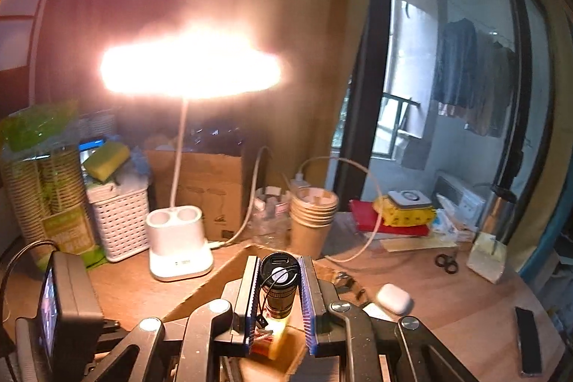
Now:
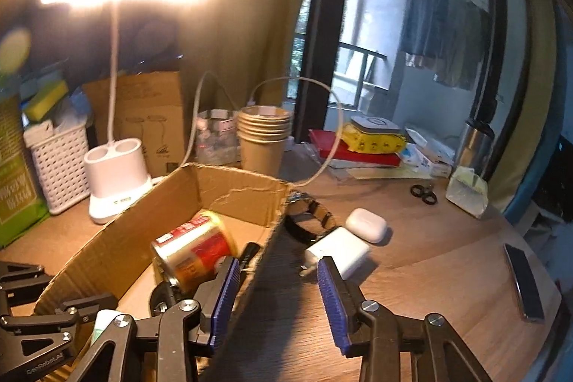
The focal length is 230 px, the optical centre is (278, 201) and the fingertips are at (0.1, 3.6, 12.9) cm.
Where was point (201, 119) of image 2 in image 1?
[259, 201]
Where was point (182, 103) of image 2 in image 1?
[241, 182]
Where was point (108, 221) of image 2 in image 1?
[169, 281]
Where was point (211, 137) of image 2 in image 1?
[267, 216]
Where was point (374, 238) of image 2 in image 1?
[399, 310]
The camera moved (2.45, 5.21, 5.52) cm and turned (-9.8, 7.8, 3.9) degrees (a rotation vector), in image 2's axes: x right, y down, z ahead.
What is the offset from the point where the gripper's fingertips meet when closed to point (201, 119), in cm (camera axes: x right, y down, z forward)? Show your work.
In image 1: (259, 201)
Lens distortion: too large to triangulate
Depth by eye ≈ 27.6 cm
Right of the camera ≈ -10.0 cm
Down from the camera ≈ -10.7 cm
From the fingertips = (right, down, depth) - fingertips = (-10.0, -10.7, 27.6) - (0.1, 3.6, 12.9) = (-10.1, -14.3, 14.7) cm
Would closing now pinch that exact spot? no
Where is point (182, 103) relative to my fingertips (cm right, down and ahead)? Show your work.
In image 1: (241, 182)
Lens distortion: too large to triangulate
Depth by eye ≈ 27.5 cm
Right of the camera ≈ -13.2 cm
Down from the camera ≈ -13.4 cm
From the fingertips = (right, down, depth) - fingertips = (-13.2, -13.4, 27.5) - (0.1, 3.6, 12.9) = (-13.3, -17.0, 14.6) cm
Would closing now pinch that exact spot? no
